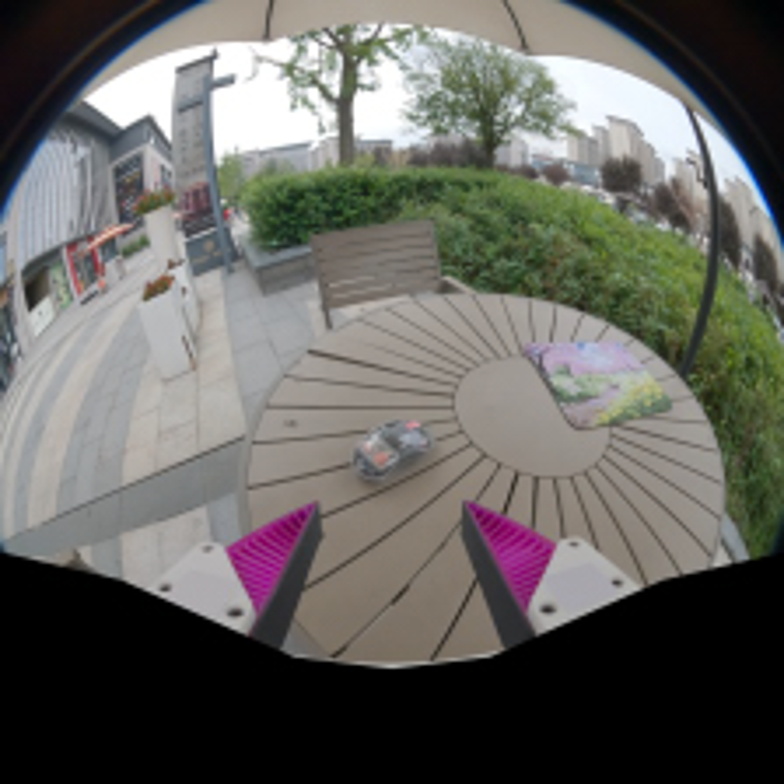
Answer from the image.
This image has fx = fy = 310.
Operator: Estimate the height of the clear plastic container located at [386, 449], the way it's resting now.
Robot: 1.1 inches.
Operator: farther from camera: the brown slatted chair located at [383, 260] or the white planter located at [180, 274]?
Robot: The white planter.
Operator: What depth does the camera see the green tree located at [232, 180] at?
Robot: 144.6 inches.
